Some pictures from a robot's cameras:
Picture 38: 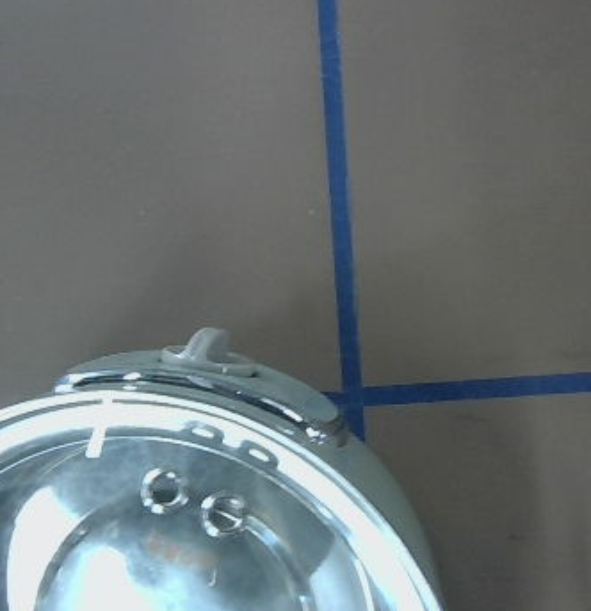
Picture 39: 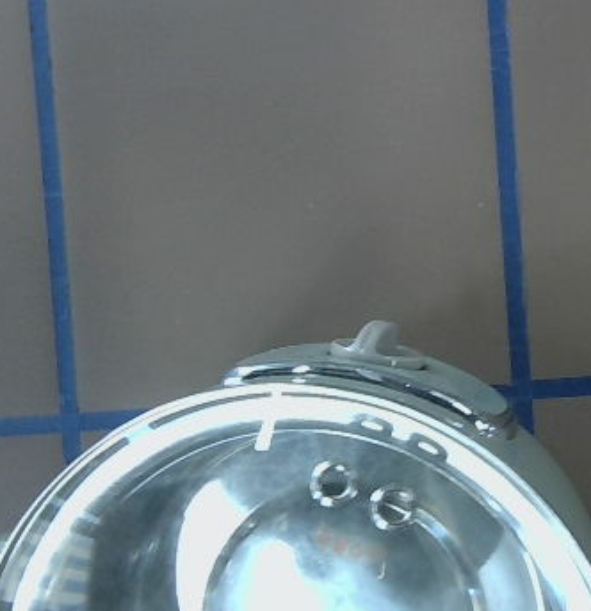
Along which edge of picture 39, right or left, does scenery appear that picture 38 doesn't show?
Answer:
Left
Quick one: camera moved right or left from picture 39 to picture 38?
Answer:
Right
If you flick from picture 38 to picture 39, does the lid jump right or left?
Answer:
Right
